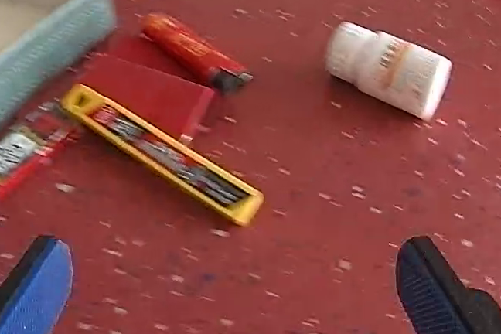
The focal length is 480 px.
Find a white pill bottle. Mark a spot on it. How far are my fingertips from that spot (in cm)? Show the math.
Where the fingertips would meet: at (237, 244), depth ≈ 12.9 cm
White pill bottle: at (384, 66), depth ≈ 22.0 cm
Ahead = object depth - fingertip depth = 22.0 - 12.9 = 9.1 cm
Right of the fingertips ≈ 7.2 cm
Down from the fingertips ≈ -5.9 cm
Straight-line distance = √(ahead² + right² + down²) = √(9.1² + 7.2² + (-5.9)²) = 13.0 cm
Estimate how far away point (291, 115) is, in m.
0.233
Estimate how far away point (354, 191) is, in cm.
19.9
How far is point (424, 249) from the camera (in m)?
0.096
